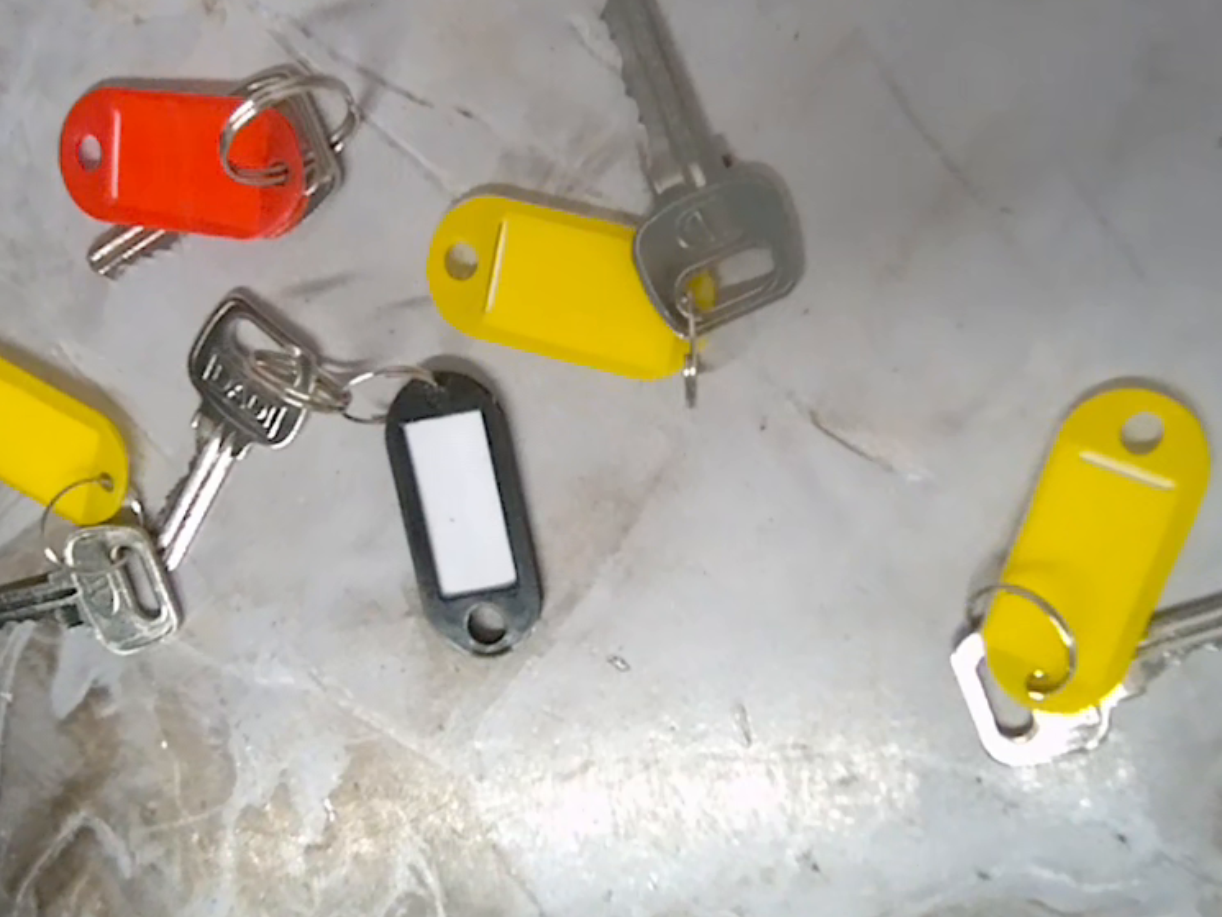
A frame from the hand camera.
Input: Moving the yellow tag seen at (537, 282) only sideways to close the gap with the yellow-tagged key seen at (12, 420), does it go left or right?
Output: Left
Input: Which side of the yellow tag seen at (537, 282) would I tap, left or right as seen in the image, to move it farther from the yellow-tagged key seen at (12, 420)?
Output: Left
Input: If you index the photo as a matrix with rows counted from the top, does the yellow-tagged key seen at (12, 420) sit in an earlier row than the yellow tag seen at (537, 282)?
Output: No
